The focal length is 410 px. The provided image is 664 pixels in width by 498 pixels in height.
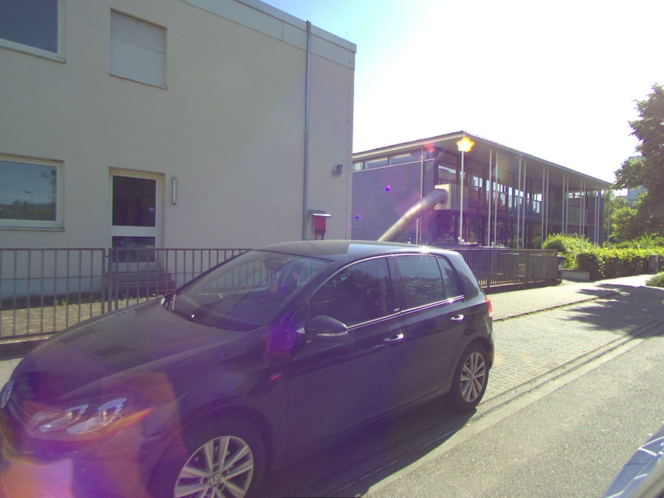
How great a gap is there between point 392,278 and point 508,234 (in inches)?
1205

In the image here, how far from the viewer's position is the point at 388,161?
1033 inches

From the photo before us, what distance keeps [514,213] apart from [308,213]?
19156mm

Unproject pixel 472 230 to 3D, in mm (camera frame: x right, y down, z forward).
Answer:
(10262, -1341, 30289)

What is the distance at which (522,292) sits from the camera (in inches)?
464

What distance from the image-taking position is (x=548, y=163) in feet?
95.1

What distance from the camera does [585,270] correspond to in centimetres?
1769

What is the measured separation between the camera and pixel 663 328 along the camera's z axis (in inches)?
309

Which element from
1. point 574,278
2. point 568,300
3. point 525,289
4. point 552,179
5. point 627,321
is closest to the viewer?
point 627,321

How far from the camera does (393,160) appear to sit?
90.1 ft

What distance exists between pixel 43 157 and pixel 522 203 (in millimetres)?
27480

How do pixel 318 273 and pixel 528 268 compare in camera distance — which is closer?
pixel 318 273

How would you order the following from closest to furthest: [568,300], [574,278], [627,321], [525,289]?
1. [627,321]
2. [568,300]
3. [525,289]
4. [574,278]

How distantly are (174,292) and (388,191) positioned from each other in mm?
23444

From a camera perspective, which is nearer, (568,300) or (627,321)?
(627,321)

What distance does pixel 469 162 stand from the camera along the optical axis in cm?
2644

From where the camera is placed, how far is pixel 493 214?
94.3 feet

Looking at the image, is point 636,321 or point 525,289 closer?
point 636,321

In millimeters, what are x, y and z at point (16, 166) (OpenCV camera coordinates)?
(-8255, -2084, 10540)

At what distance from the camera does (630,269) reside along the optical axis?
21.1m

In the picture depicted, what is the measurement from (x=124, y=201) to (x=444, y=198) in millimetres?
15994

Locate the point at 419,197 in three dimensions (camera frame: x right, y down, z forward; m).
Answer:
(5.14, -2.92, 24.32)

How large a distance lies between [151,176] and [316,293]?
8.12 metres
